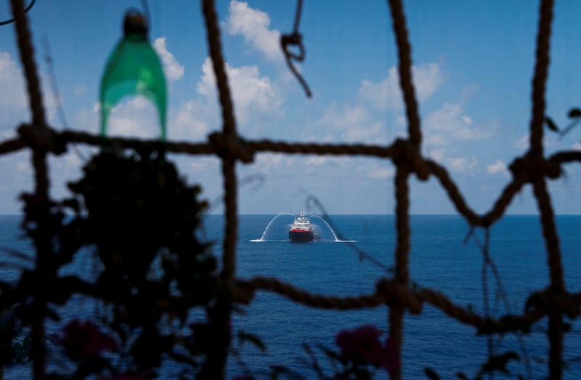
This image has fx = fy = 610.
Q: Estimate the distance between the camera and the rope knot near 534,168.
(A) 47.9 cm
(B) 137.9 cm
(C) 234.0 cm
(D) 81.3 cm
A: (D) 81.3 cm
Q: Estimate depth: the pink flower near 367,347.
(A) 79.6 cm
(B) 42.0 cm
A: (A) 79.6 cm
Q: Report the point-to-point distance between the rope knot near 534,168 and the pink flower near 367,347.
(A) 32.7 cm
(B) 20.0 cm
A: (A) 32.7 cm
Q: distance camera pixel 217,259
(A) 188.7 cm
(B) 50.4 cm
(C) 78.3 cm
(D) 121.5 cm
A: (C) 78.3 cm
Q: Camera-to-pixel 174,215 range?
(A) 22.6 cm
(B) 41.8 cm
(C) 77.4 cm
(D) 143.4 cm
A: (C) 77.4 cm
